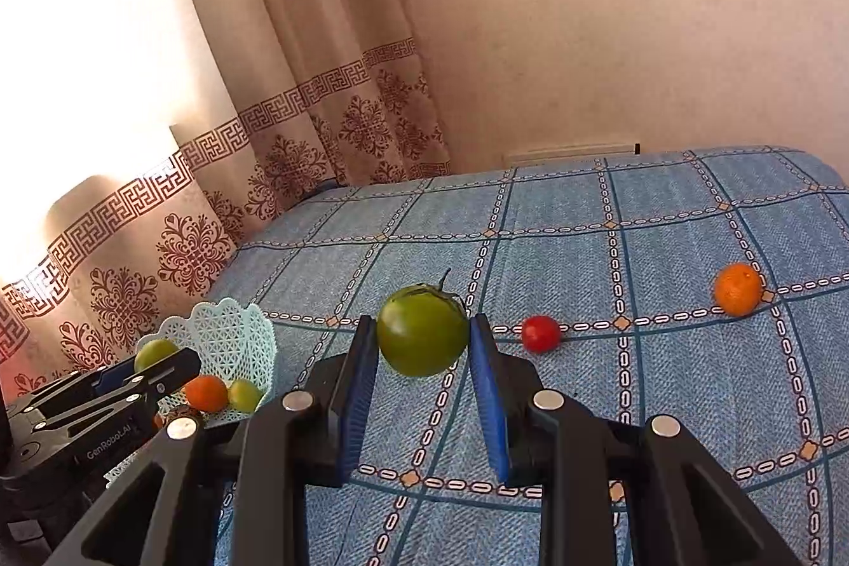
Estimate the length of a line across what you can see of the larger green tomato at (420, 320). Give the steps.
True size ≈ 2.9 cm
Edge pixels: (414, 285), (431, 374)
Apparent size = √((431 - 414)² + (374 - 285)²) = 91 px
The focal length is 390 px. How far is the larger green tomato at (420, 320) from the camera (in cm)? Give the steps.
Depth = focal length × true size / apparent size = 390 × 2.9 / 91 = 12.4 cm
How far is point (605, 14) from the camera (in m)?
0.827
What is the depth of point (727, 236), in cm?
27.3
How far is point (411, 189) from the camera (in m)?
0.569
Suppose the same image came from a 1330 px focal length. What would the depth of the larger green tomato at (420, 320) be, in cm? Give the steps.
Depth = focal length × true size / apparent size = 1330 × 2.9 / 91 = 42.4 cm
